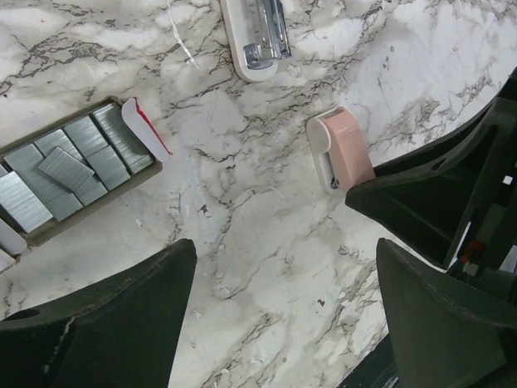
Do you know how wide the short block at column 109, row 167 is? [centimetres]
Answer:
roughly 1.2 centimetres
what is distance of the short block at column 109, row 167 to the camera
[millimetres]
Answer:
roughly 170 millimetres
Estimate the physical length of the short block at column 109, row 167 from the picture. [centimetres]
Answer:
roughly 1.8 centimetres
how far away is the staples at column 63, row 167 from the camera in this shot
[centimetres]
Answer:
roughly 15.7 centimetres
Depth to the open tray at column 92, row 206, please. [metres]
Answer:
roughly 0.170 metres
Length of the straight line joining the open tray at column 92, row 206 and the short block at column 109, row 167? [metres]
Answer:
roughly 0.020 metres
